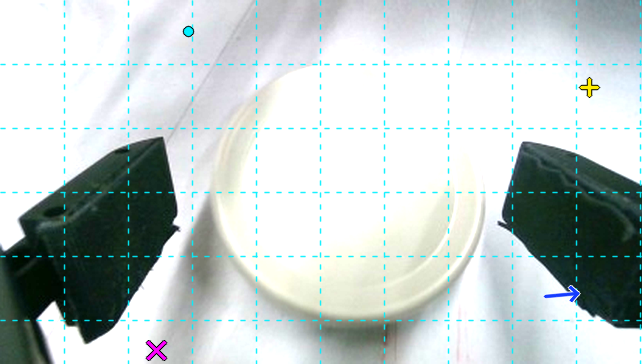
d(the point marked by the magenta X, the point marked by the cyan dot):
4.8 in.
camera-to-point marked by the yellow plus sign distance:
5.8 in.
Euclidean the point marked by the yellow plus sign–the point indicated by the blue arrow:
4.6 in.
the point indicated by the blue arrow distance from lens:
2.8 in.
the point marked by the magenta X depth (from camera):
3.9 in.
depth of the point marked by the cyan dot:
5.6 in.
